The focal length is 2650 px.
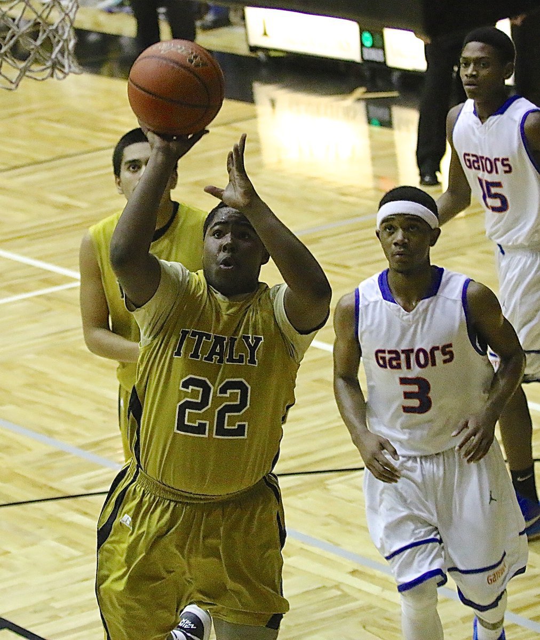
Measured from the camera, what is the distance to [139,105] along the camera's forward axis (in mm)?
7125

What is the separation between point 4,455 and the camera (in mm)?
12258

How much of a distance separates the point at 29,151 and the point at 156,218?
18.9 metres

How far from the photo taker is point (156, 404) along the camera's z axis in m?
6.95

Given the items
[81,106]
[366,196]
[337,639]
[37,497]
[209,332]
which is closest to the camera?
[209,332]

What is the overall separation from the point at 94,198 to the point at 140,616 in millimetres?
14882

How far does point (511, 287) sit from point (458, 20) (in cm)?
709

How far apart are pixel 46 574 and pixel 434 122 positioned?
10974mm

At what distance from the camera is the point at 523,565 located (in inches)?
309

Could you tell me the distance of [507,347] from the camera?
775 cm

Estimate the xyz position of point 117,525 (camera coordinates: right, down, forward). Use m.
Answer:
(-0.41, 0.56, 7.19)

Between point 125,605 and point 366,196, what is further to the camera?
point 366,196

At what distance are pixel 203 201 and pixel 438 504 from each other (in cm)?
1303

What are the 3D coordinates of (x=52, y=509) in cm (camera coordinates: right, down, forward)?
(-91, 79, 1106)

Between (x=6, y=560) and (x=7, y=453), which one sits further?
(x=7, y=453)

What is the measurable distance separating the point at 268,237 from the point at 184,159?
17.0 metres

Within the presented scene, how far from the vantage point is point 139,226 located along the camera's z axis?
21.2 feet

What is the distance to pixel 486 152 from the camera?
1027 centimetres

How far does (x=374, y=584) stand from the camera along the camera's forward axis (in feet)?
31.3

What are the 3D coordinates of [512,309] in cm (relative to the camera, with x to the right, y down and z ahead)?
(96, -4, 1047)

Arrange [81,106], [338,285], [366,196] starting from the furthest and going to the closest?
1. [81,106]
2. [366,196]
3. [338,285]

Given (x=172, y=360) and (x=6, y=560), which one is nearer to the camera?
(x=172, y=360)

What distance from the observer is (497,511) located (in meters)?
7.64
